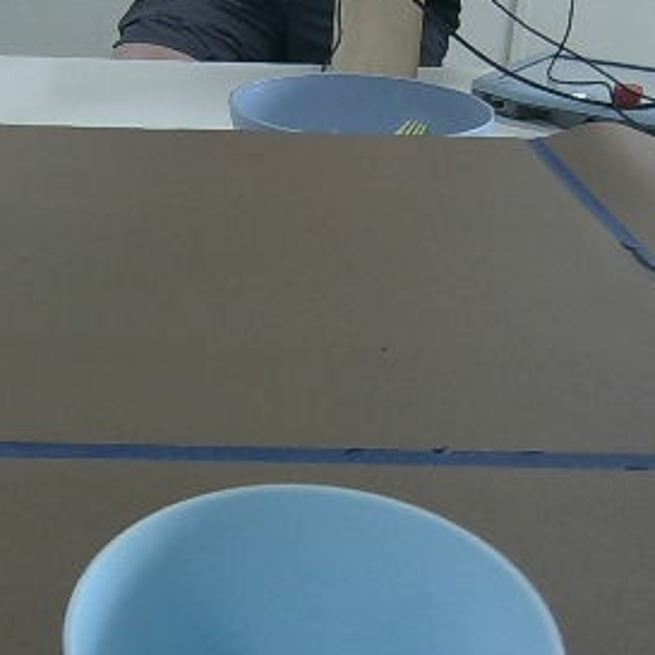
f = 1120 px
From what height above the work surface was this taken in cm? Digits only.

20.1

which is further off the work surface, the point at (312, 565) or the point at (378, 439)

point at (312, 565)

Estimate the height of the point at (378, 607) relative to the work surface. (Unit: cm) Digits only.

6.5

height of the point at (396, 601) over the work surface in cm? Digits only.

6.8

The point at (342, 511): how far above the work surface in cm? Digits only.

8.2

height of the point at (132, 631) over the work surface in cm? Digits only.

6.7

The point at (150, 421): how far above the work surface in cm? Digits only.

0.0

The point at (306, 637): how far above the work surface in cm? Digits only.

5.6

